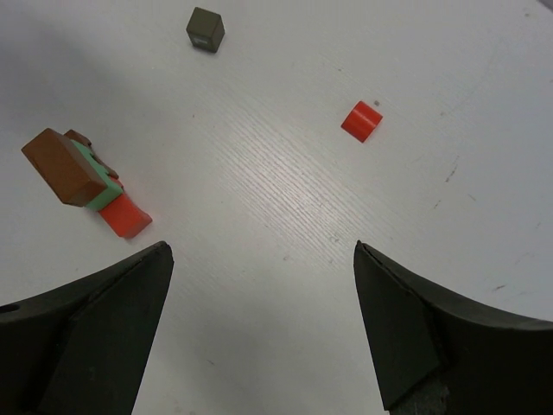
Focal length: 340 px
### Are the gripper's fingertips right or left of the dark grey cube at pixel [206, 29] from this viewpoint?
Right

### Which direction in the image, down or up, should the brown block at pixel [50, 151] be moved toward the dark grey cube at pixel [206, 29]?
Up

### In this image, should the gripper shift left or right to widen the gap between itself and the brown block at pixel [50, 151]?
Right

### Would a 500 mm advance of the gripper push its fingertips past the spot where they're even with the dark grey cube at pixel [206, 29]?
Yes

